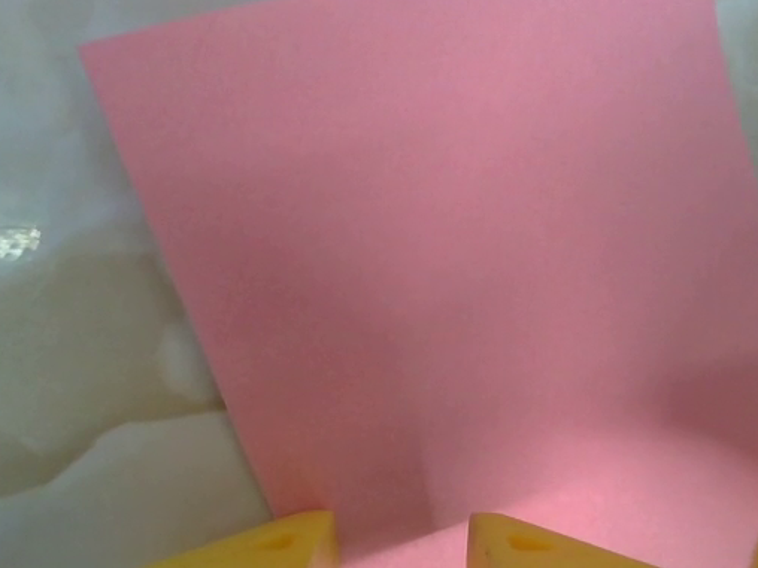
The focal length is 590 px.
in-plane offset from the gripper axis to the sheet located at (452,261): 0.7 centimetres right / 4.1 centimetres up
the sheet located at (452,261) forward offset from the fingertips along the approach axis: 1.6 centimetres
